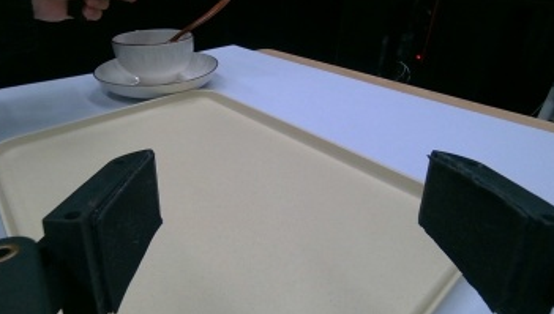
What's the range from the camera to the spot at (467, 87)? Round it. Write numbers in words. One hundred sixty-five centimetres
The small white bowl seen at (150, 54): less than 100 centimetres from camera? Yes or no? Yes
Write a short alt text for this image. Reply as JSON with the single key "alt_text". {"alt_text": "An empty beige tray between two dark gripper fingers, with a white cup on a saucer behind it on a white table."}
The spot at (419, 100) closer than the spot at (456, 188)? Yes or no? No
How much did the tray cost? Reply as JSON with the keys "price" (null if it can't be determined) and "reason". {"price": null, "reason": "The photo shows no price, so the tray's cost can't be told from it."}
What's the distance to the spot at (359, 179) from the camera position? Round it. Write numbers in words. Thirty-two centimetres
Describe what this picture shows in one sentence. A gripper's two dark fingers reach over an empty beige tray on a white table, with a white cup holding a brown-handled utensil on a saucer beyond it and part of a person's hand at the top left.
